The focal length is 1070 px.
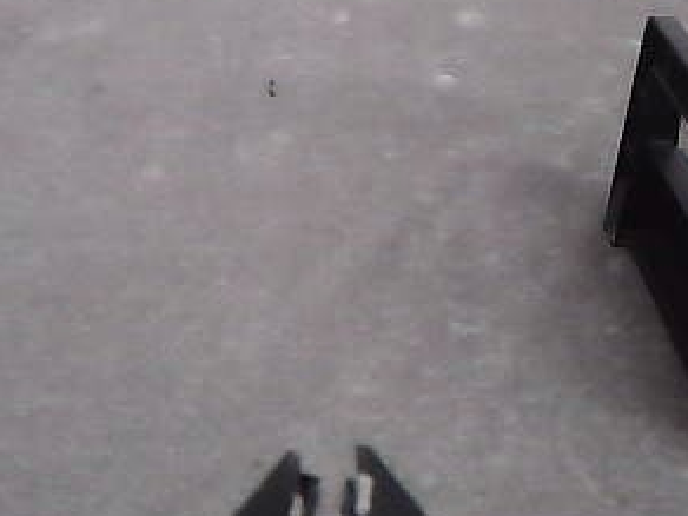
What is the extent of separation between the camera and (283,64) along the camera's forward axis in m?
0.486

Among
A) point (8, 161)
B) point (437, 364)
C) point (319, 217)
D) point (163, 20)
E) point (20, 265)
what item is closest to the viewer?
point (437, 364)

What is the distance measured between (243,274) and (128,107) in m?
0.132

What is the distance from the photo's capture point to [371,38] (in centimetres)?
51.1

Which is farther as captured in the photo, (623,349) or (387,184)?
(387,184)

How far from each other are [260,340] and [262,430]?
0.126 feet

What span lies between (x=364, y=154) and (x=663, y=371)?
152mm

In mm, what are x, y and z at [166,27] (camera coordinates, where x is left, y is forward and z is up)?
(87, 519, 113)

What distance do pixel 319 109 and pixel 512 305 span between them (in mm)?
150

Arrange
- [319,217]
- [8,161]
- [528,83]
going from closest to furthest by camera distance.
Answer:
[319,217] < [8,161] < [528,83]

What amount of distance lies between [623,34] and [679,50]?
0.701 ft

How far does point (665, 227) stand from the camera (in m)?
0.334

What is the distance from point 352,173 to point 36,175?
11.9 centimetres

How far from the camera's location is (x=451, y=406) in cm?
30.1

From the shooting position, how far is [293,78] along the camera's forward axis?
0.474 meters

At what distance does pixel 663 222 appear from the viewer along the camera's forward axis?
0.337 metres

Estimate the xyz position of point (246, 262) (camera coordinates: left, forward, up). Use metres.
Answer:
(0.033, 0.355, -0.002)

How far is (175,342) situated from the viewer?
0.321 metres

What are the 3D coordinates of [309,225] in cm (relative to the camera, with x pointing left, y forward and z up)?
(1.2, 37.6, 1.2)

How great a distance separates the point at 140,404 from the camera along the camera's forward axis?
0.299 meters

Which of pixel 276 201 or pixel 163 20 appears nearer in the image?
pixel 276 201

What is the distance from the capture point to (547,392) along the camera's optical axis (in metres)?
0.306

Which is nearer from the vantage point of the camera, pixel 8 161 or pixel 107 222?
pixel 107 222
